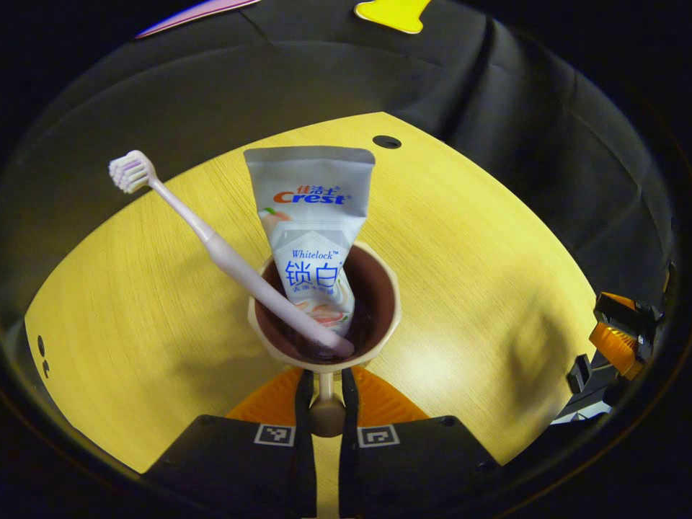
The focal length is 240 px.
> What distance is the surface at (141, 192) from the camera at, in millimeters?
That's 248mm.
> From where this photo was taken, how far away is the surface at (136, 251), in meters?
Roughly 0.214m.
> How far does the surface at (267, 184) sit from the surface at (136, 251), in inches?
My estimate is 11.2in.
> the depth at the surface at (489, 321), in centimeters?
22.4cm from the camera.
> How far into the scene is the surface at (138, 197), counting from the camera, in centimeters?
Depth: 25.0cm.
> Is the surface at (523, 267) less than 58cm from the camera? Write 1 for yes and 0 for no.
1
